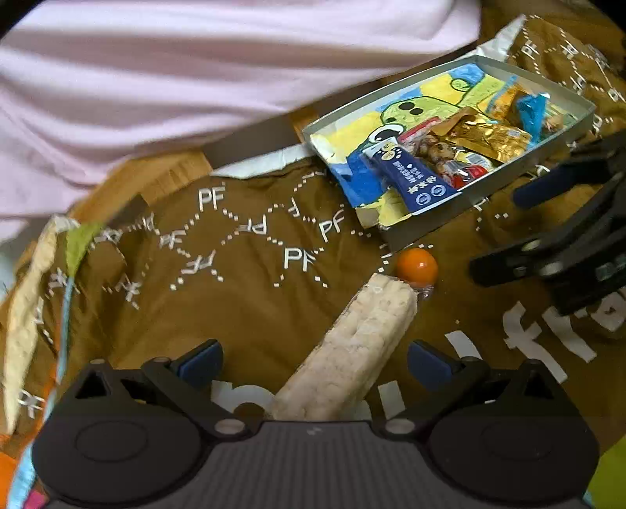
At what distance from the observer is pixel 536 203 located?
171 mm

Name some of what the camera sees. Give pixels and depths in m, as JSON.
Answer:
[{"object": "pale rice-cake bar", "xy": [352, 345], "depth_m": 0.162}, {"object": "brown cloth", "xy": [243, 305], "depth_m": 0.225}]

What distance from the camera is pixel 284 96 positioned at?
36.2cm

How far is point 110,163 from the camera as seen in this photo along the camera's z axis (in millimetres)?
350

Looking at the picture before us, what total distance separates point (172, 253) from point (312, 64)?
321 mm

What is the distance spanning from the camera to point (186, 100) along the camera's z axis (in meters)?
0.317

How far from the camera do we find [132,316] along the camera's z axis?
235 mm

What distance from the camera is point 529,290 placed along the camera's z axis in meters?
0.165

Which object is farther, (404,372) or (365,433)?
(404,372)

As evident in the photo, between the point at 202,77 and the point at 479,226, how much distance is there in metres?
0.388

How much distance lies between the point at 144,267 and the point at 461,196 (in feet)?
1.068

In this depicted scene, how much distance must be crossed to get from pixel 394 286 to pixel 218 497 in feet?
0.577

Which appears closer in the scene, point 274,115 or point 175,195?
point 175,195

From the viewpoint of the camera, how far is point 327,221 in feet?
1.029

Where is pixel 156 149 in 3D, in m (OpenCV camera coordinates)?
(-0.231, -0.176, 0.348)

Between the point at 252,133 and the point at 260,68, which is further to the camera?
the point at 252,133

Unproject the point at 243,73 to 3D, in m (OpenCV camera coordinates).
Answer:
(-0.101, -0.276, 0.325)

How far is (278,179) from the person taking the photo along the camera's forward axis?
1.246 ft
